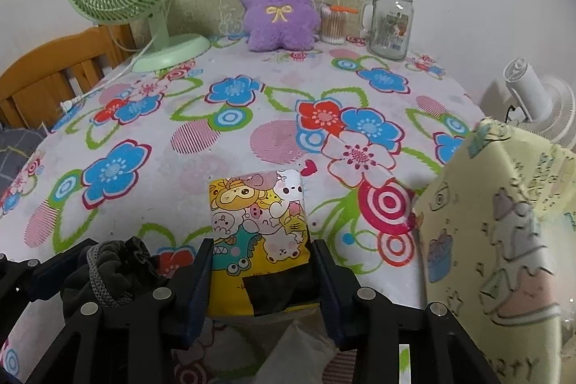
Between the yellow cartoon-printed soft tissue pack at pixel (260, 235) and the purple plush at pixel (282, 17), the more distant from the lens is the purple plush.
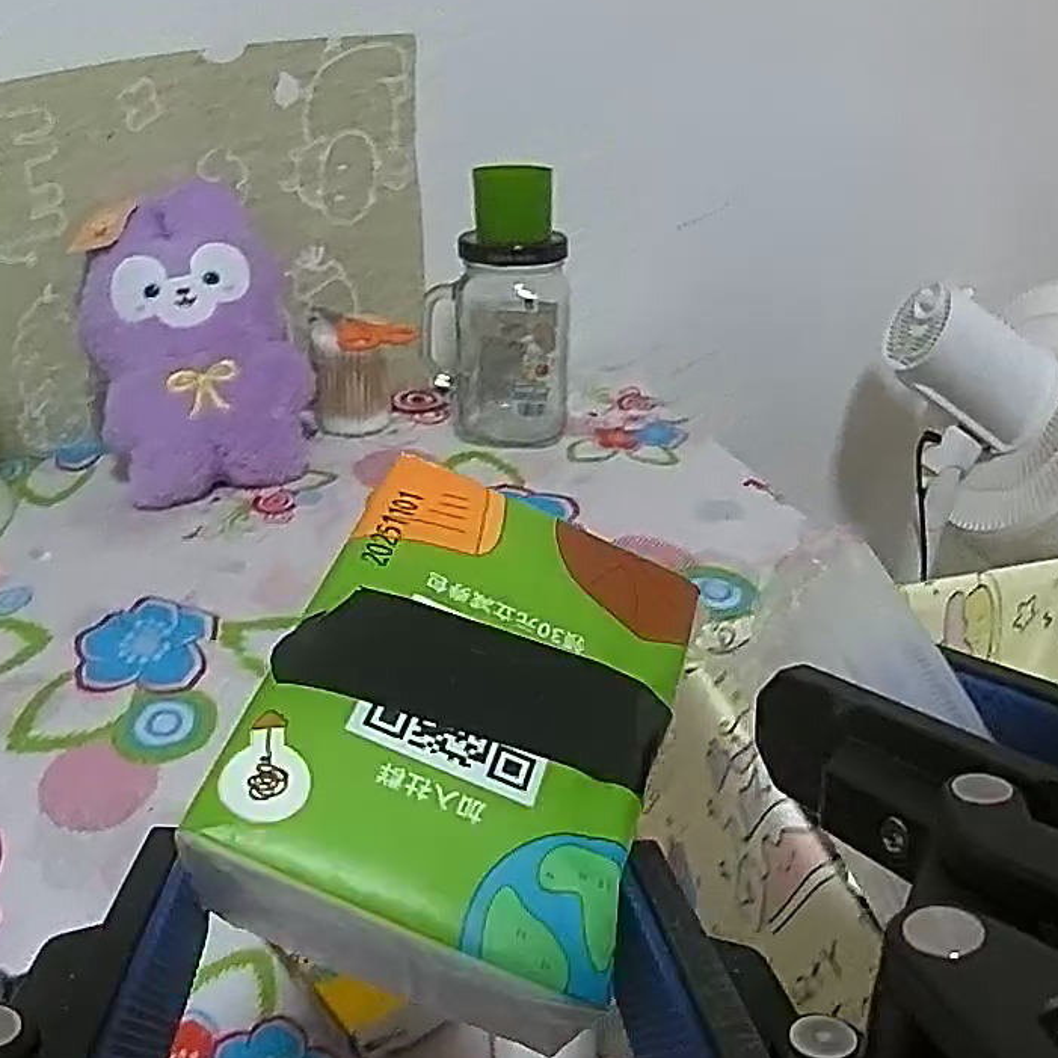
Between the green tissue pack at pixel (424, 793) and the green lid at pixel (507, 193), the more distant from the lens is the green lid.
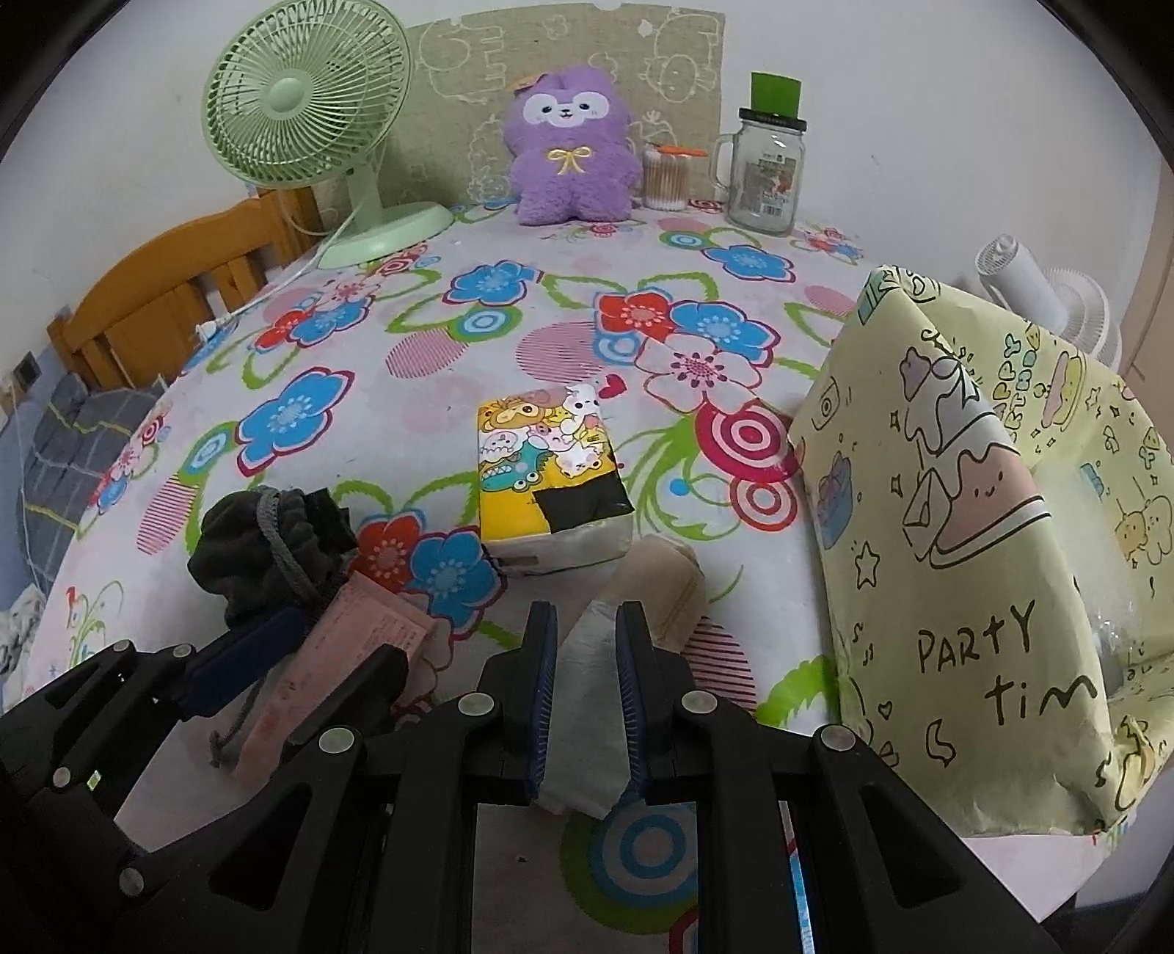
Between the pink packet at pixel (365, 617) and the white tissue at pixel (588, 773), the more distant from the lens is the pink packet.
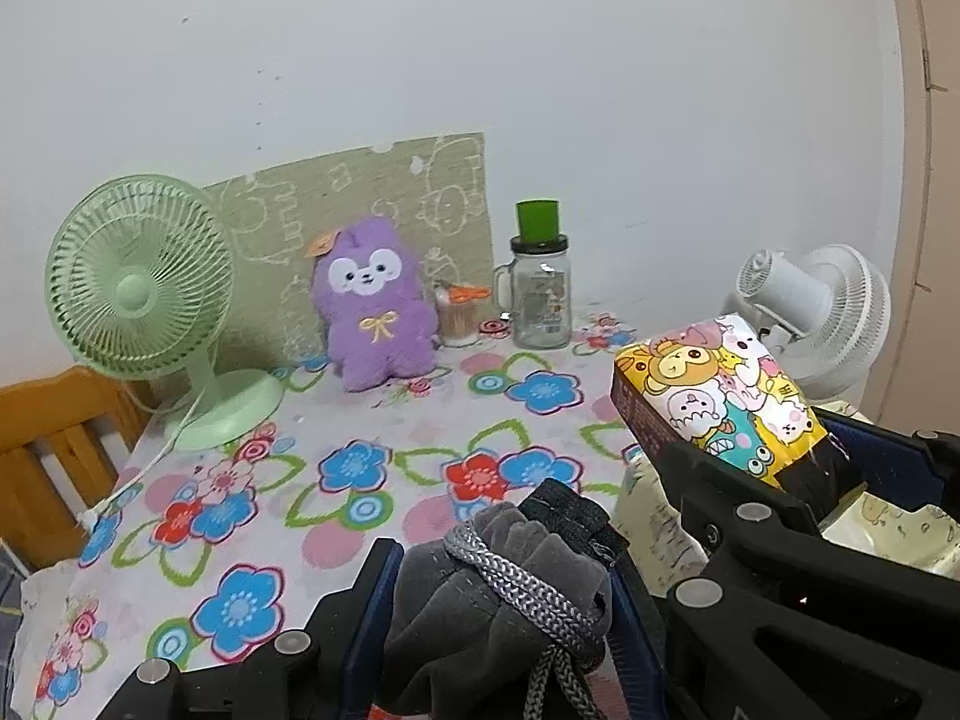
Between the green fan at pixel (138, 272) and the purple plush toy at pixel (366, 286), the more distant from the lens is the purple plush toy.
